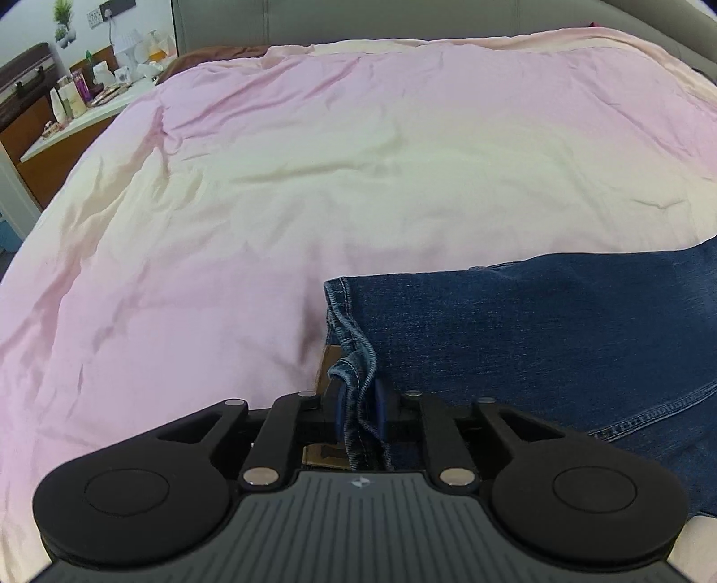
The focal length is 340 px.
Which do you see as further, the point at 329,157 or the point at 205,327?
the point at 329,157

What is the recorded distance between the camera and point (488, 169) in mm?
299

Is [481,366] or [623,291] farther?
[623,291]

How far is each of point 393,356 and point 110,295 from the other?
0.811 feet

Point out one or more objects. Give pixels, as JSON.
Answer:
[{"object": "side table", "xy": [67, 121]}]

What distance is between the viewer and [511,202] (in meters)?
0.278

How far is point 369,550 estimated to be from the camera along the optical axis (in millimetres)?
42

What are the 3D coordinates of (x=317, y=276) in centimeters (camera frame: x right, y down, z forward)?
(-3.2, -1.6, 23.8)

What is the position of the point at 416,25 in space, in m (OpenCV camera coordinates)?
(0.130, -0.645, 0.588)

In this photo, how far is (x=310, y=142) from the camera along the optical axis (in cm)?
32.4

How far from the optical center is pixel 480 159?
1.009 ft

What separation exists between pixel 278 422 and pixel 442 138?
0.335 meters

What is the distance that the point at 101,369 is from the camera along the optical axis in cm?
19.4

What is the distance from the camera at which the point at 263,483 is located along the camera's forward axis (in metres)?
0.058

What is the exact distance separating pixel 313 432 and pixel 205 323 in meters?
0.159

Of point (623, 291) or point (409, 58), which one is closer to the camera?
point (623, 291)

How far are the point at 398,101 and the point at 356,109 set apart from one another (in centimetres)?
5.6

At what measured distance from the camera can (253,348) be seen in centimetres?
20.8
